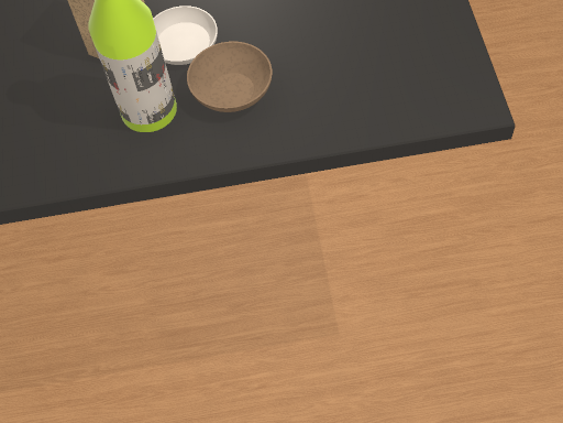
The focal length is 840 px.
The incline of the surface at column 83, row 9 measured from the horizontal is 90°.
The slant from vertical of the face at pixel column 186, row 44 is 90°.
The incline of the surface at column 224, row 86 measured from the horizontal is 0°.
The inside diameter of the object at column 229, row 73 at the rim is 3.7 inches.
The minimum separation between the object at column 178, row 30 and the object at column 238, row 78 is 0.3 inches.
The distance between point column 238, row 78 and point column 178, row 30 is 4.3 inches.
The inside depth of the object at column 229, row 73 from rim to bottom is 1.2 inches.
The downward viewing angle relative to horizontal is 59°.
